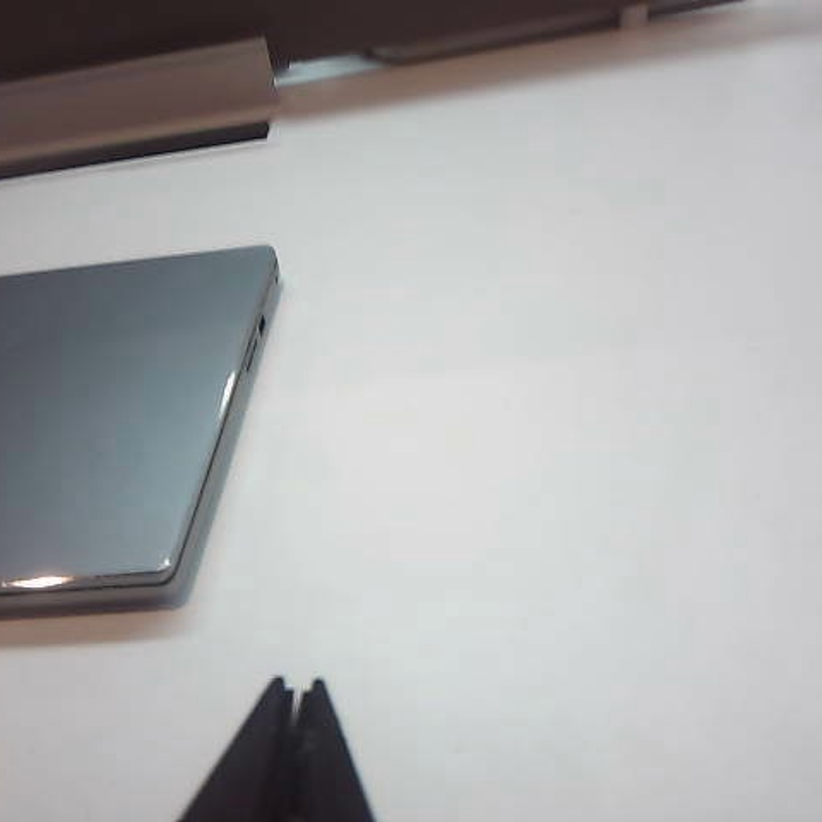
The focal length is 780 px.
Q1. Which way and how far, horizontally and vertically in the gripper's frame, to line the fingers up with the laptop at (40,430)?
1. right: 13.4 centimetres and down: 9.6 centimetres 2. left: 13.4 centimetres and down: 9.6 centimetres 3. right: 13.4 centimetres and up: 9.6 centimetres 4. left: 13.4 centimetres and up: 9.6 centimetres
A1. 2

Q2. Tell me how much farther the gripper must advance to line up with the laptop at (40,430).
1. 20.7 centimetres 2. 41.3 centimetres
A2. 1

